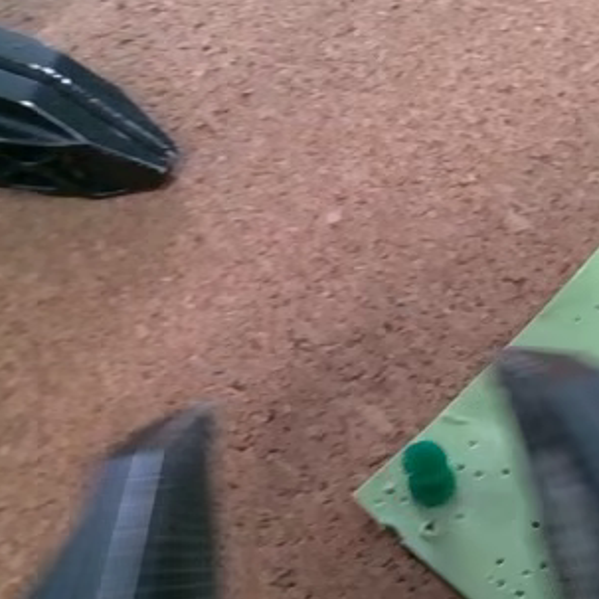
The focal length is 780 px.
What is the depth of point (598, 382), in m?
0.090
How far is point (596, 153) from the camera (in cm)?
15.7
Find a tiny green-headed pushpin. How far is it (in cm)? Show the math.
Location: (427, 475)
Edge pixels: (418, 441), (439, 504)
Size in pixels = sqrt((439 - 418)**2 + (504 - 441)**2) = 66 px
Real size ~ 1.1 cm
Distance = focal length * real size / size in pixels = 780 * 1.1 / 66 = 13.0 cm
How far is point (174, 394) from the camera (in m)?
0.147
